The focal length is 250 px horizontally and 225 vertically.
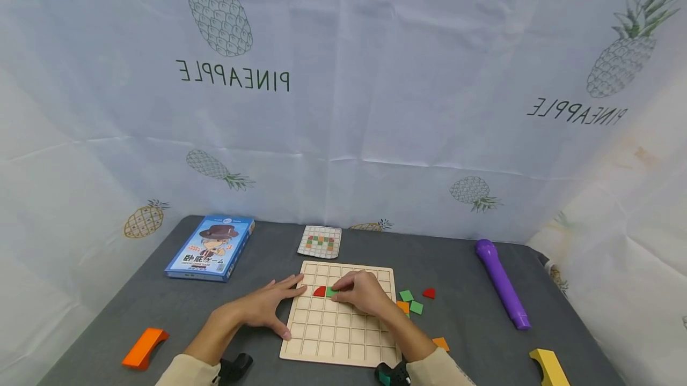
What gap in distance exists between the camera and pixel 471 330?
508 mm

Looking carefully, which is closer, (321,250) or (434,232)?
(321,250)

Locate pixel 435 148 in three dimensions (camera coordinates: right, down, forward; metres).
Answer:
(0.193, -0.103, 0.520)

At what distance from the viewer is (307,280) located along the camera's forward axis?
0.57 meters

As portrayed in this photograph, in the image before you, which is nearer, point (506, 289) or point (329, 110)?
point (329, 110)

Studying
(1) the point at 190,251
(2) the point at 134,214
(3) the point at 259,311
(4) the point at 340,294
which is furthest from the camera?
(2) the point at 134,214

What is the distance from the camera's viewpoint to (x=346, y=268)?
0.61 meters

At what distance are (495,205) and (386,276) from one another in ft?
1.12

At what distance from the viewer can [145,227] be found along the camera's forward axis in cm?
68.2

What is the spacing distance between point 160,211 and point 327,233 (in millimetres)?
465

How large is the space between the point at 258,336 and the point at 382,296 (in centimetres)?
24.6

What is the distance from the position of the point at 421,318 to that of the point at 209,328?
40.4 cm

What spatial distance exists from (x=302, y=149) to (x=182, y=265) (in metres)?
0.39

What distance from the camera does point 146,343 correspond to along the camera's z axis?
424 mm

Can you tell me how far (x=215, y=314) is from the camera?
40.3cm

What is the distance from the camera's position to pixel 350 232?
0.72 meters

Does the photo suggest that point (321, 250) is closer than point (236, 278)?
No

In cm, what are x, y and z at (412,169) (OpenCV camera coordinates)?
(15.4, -5.9, 55.9)

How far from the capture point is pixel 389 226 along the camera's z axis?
71.1 cm

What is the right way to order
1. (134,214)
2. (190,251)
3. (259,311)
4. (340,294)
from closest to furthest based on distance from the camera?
1. (259,311)
2. (340,294)
3. (190,251)
4. (134,214)

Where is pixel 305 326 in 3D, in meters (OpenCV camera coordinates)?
(-0.076, 0.297, 0.491)

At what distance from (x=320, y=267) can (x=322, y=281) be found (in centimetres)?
4.1

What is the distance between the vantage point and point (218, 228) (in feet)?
2.13
